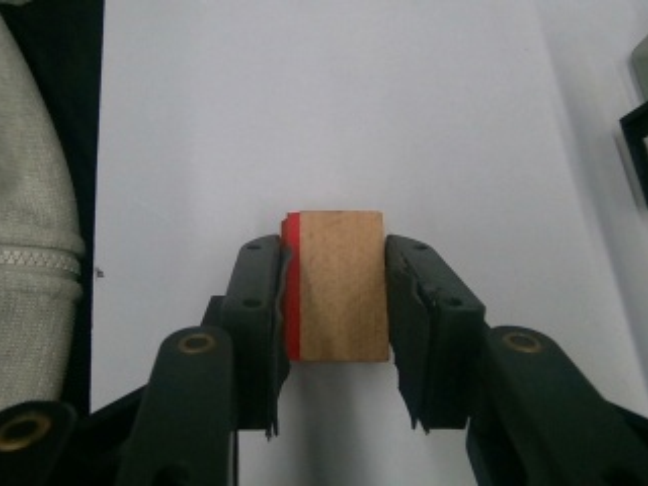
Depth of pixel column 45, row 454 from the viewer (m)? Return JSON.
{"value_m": 0.049}

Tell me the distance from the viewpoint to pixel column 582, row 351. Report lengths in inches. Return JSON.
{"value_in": 4.6}

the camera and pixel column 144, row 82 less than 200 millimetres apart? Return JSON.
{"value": true}

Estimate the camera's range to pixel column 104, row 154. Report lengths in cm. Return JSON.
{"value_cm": 12.8}

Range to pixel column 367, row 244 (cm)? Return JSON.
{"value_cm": 8.8}

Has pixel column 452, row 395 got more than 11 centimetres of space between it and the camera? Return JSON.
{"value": false}

